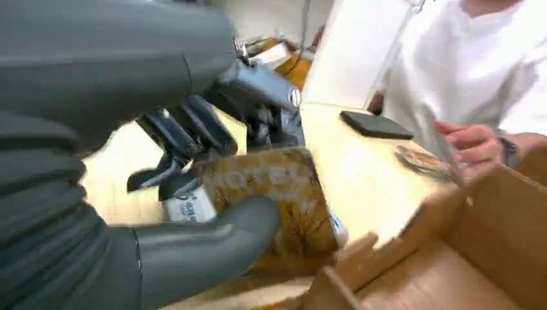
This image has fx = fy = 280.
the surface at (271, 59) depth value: 0.65 metres
